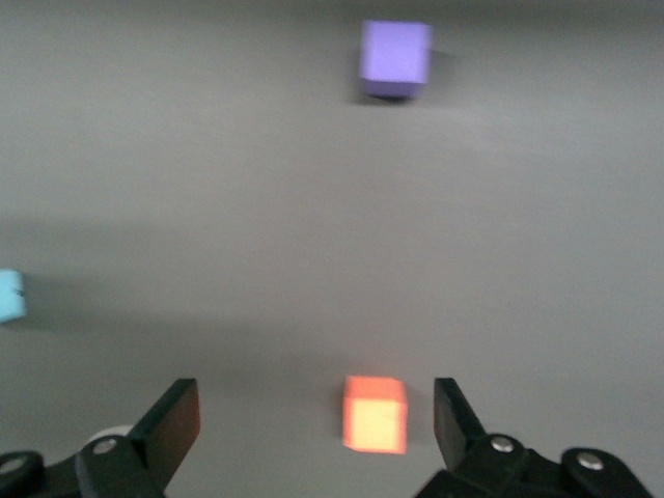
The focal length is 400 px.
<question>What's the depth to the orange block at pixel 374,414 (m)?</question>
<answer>0.464 m from the camera.</answer>
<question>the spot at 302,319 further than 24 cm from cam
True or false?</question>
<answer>True.</answer>
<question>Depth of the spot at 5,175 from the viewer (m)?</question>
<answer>0.527 m or so.</answer>
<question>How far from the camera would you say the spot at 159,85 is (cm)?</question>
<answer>The camera is 49.9 cm from the spot at 159,85.</answer>
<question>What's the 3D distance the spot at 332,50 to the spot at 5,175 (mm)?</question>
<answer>It's about 458 mm.</answer>
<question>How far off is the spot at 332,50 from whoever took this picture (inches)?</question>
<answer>Roughly 18.9 in.</answer>
